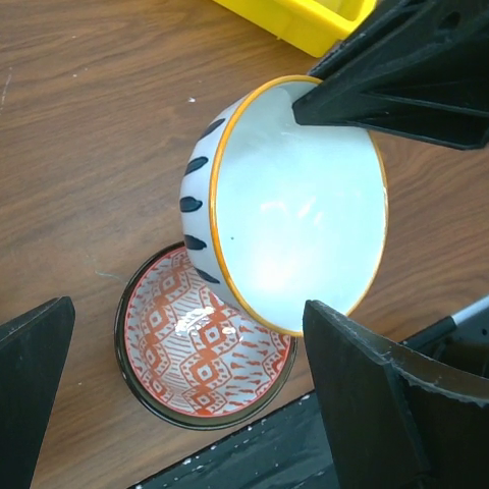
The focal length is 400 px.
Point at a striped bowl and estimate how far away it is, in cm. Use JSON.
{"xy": [284, 198], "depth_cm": 20.7}
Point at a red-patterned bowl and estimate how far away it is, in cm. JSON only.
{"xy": [198, 362], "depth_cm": 31.0}
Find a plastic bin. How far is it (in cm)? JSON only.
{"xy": [311, 24], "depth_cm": 36.0}
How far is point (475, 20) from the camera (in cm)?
11.2
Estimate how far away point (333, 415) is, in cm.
11.5
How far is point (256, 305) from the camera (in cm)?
18.2
